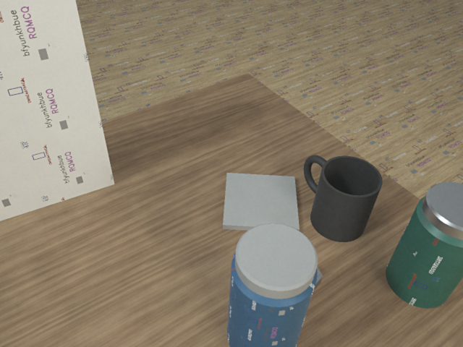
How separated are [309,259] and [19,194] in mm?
366

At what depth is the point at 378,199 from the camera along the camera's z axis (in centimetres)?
57.6

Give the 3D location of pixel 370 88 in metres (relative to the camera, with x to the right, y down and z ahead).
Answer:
(0.629, -0.384, 1.928)

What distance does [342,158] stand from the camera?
0.514 m

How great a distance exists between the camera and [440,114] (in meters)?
1.797

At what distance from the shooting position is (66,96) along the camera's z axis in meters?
0.464

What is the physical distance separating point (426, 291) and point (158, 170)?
366mm

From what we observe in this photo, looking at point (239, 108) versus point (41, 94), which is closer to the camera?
point (41, 94)

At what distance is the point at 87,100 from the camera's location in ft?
1.573

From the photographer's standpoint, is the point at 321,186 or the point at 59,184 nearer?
the point at 321,186

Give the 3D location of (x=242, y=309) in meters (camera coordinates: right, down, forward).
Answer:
(0.009, 0.109, 0.344)

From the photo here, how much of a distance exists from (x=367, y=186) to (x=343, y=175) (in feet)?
0.108

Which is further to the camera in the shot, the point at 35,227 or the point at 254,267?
the point at 35,227

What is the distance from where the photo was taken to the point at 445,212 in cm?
38.3

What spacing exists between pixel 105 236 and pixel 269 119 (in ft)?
1.072

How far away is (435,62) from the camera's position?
2.130 meters

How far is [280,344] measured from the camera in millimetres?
367
